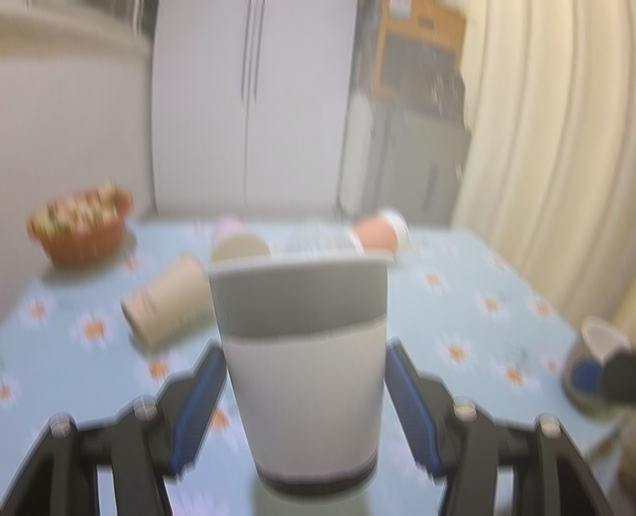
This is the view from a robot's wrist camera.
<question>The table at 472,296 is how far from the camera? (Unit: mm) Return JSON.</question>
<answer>{"value_mm": 408}</answer>
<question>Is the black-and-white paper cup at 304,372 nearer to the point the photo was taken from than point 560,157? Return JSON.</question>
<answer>{"value": true}</answer>
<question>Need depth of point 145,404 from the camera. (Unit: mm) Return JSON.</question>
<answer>{"value_mm": 69}</answer>
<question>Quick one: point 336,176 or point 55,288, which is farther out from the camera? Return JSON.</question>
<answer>{"value": "point 336,176"}</answer>
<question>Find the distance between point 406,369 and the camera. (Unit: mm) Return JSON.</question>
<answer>{"value_mm": 96}</answer>
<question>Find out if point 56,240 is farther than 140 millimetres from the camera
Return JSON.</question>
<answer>{"value": true}</answer>
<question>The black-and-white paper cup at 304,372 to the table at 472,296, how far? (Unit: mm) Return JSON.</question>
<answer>{"value_mm": 393}</answer>
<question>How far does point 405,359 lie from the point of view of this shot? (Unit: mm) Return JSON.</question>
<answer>{"value_mm": 101}</answer>
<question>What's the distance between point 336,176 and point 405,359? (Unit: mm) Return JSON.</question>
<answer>{"value_mm": 1643}</answer>
